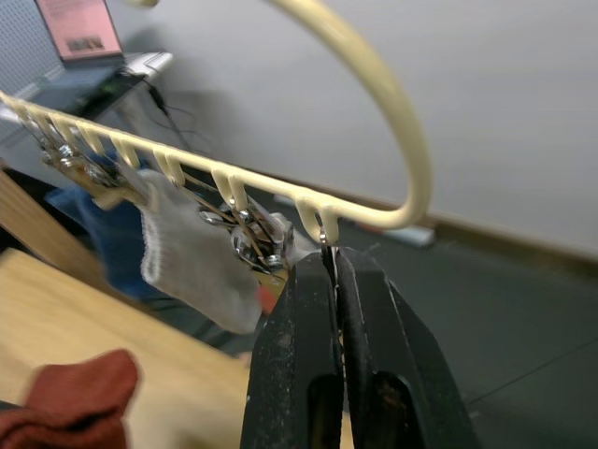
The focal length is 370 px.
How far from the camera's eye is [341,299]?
0.268 ft

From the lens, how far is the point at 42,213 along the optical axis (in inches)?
19.98

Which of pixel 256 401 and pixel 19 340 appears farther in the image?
pixel 19 340

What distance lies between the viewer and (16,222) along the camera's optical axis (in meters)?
0.487

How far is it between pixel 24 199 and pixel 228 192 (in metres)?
0.506

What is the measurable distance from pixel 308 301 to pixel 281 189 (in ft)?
0.156

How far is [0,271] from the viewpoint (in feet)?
1.690

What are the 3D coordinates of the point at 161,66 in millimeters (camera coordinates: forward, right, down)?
(1036, -395, -443)

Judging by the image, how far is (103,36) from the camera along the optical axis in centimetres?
98.4

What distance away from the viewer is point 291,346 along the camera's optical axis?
6.4cm

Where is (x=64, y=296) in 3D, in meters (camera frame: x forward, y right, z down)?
(0.455, -0.295, 0.094)

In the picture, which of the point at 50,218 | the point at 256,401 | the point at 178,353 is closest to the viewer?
the point at 256,401

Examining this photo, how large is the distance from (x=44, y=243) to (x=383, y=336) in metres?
0.595

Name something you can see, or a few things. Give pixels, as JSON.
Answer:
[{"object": "silver clip", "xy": [251, 239]}, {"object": "grey sock", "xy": [192, 258]}]

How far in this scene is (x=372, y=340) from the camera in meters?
0.065

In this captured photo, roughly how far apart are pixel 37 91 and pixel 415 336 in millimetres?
1294

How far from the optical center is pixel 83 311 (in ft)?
1.410
